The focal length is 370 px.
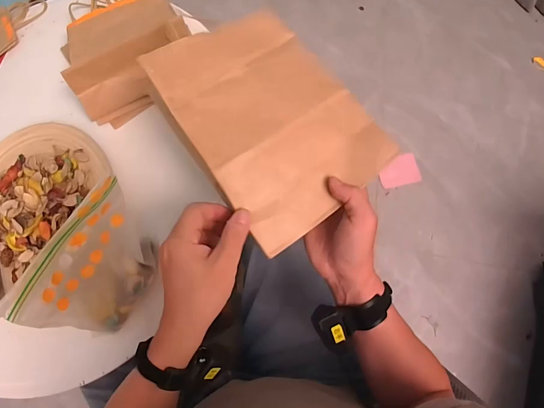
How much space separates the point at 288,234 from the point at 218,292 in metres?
0.10

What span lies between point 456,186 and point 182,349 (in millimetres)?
1118

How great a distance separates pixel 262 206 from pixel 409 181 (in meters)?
0.90

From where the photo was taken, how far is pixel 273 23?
1.477ft

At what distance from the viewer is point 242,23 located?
0.43 meters

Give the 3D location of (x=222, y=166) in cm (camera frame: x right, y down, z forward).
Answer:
(-5.1, -3.9, 38.0)

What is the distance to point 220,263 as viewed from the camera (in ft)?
1.16

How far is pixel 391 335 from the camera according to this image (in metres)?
0.42

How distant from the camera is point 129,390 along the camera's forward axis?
1.161 ft

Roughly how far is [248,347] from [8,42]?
2.773ft

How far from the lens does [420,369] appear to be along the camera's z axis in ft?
1.34

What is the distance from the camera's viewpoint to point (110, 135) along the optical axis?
0.55 meters

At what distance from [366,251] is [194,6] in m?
1.56

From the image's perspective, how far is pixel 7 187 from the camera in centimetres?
43.3

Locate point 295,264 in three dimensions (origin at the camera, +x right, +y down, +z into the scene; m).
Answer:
(0.039, 0.094, 0.574)

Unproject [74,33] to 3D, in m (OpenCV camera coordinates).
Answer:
(-0.367, -0.330, 0.582)

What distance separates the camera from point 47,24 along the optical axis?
663 millimetres

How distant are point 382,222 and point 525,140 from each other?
2.888 feet
